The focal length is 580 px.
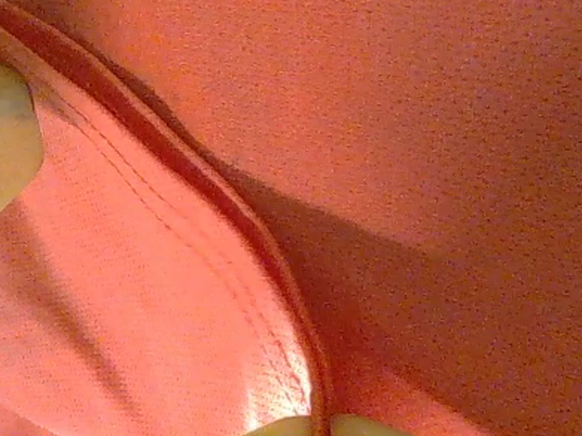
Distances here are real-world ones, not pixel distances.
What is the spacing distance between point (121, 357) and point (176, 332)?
2.8 cm

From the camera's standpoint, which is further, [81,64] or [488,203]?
[81,64]

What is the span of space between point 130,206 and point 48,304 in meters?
0.06

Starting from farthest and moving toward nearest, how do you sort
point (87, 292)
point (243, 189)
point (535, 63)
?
point (87, 292) > point (243, 189) > point (535, 63)

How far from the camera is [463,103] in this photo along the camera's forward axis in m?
0.08

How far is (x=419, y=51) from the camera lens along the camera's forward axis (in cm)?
8.5

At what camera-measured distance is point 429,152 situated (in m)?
0.09

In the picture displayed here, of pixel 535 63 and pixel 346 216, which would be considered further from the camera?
pixel 346 216

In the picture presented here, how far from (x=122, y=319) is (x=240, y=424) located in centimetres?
4.5

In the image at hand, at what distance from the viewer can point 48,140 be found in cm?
14.8

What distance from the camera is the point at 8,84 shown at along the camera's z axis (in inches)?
5.31

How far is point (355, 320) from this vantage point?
0.351 ft

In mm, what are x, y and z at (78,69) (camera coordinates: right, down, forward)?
(-48, -34, 134)

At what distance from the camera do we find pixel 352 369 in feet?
0.36

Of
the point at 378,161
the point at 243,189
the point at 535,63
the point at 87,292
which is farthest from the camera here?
the point at 87,292

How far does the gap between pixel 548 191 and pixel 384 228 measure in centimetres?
2.8

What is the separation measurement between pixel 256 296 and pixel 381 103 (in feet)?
0.15

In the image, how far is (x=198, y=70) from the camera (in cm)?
11.6

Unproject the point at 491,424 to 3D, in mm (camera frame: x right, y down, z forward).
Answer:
(33, 34, 95)

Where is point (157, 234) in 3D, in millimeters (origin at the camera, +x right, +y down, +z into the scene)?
(-31, 4, 134)

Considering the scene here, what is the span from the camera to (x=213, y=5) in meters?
0.11

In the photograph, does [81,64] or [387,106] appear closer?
[387,106]
